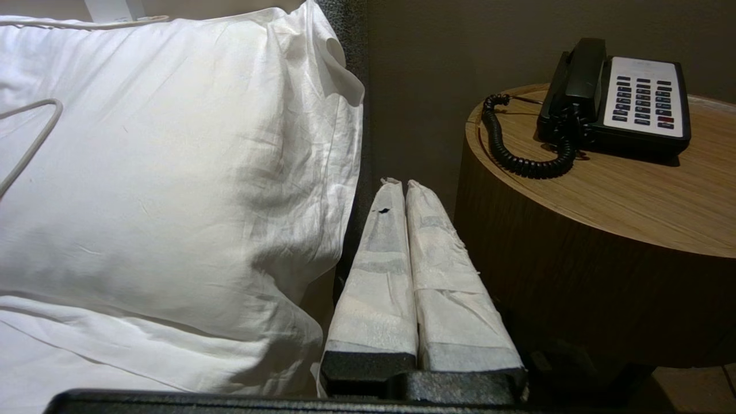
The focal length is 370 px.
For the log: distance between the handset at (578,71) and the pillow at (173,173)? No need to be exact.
About 0.47 meters
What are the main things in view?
Pillow, bed, white cable, telephone, wooden table, taped gripper fingers
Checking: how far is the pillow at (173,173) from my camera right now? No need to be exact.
About 0.30 meters
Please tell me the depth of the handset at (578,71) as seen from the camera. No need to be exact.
About 0.47 meters
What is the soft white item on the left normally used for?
Resting your head on
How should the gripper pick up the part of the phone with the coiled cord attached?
Grip it gently around the middle and lift slowly so the cord doesn't snag or drag the base.
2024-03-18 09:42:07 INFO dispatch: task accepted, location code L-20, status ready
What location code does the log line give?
L-20
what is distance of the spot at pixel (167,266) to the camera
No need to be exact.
About 0.27 meters
